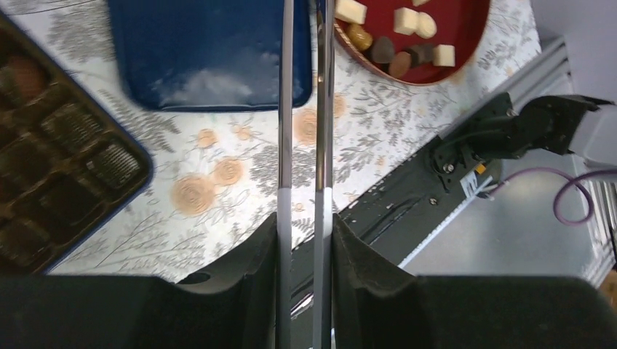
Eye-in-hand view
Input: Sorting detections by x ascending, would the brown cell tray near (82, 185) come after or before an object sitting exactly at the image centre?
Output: before
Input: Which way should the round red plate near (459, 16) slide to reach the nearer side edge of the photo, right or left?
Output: right
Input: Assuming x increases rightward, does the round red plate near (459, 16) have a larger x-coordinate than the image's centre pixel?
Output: yes
